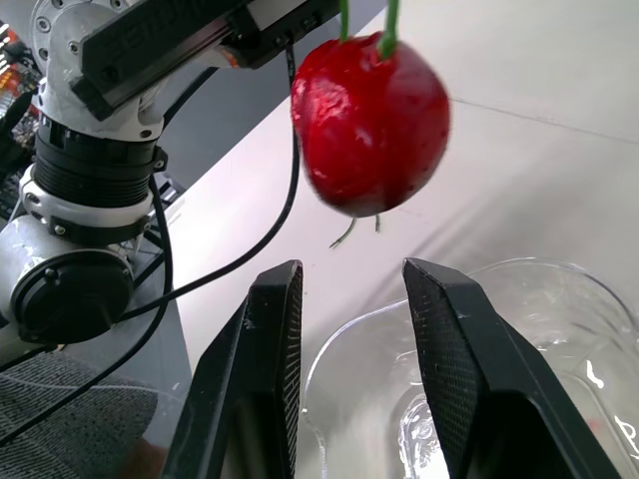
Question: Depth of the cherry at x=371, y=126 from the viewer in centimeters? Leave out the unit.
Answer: 6.4

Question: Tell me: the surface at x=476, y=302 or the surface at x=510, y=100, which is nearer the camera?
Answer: surface at x=476, y=302

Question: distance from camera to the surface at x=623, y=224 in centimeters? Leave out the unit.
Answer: 22.0

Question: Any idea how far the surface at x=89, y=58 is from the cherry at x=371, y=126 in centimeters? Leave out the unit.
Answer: 9.3

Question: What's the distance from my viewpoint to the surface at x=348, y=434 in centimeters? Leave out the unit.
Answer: 23.8

